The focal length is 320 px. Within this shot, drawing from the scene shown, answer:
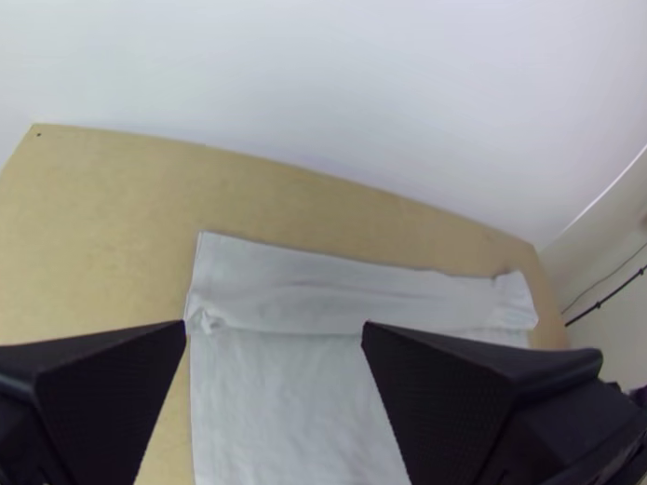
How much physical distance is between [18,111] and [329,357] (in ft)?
1.77

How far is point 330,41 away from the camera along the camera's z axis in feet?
1.12

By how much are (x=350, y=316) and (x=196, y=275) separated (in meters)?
0.18

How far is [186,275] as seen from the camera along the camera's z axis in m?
0.30

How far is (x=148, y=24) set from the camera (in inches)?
10.38

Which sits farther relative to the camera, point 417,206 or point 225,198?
point 417,206

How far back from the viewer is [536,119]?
0.50 metres

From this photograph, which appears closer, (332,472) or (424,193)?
(332,472)

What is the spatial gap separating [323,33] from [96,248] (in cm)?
35.7

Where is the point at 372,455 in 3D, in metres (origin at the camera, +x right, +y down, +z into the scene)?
(0.061, 0.224, 0.284)

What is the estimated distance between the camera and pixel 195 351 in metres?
0.27

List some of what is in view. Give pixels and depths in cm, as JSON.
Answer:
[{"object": "shirt", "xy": [295, 410], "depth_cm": 27.9}]

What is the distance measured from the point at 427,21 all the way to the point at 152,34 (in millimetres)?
342

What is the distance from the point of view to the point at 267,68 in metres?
0.36

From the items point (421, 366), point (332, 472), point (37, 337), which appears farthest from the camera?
point (332, 472)

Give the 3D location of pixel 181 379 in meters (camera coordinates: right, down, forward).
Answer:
(-0.121, 0.122, 0.245)

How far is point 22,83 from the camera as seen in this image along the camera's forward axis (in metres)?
0.24

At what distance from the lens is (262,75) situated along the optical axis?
366 millimetres
